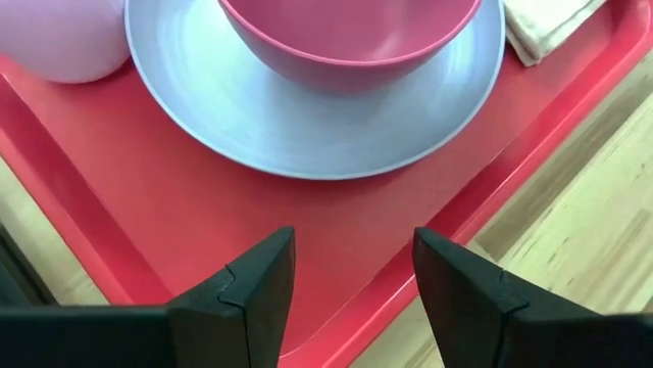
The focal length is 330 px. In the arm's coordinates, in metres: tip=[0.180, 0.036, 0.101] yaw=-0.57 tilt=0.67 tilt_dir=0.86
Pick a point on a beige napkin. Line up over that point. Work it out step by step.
Beige napkin: at (543, 20)
Going straight down, the gripper lands at: (326, 268)
Offset right in the picture ≈ 0.168 m
Offset up in the picture ≈ 0.187 m
Picture right, in the arm's axes = (cos(yaw), sin(yaw)) = (cos(-0.57), sin(-0.57)) = (0.842, -0.540)
Picture up, in the arm's axes = (-sin(yaw), cos(yaw)) = (0.540, 0.842)
Move = offset right × picture right + offset up × picture up = 0.168 × (0.842, -0.540) + 0.187 × (0.540, 0.842) = (0.242, 0.067) m
New position = tip + move = (0.180, 0.036) + (0.242, 0.067) = (0.422, 0.103) m
Length of the move = √(0.242² + 0.067²) = 0.251 m
Lined up already (within 0.02 m)? 0.251 ≥ 0.02, so no
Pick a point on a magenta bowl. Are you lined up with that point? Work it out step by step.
Magenta bowl: at (343, 45)
Going straight down, the gripper lands at: (326, 268)
Offset right in the picture ≈ 0.008 m
Offset up in the picture ≈ 0.150 m
Picture right, in the arm's axes = (cos(yaw), sin(yaw)) = (cos(-0.57), sin(-0.57)) = (0.842, -0.540)
Picture up, in the arm's axes = (-sin(yaw), cos(yaw)) = (0.540, 0.842)
Move = offset right × picture right + offset up × picture up = 0.008 × (0.842, -0.540) + 0.150 × (0.540, 0.842) = (0.088, 0.122) m
New position = tip + move = (0.180, 0.036) + (0.088, 0.122) = (0.268, 0.158) m
Length of the move = √(0.088² + 0.122²) = 0.150 m
Lined up (within 0.02 m)? 0.150 ≥ 0.02, so no
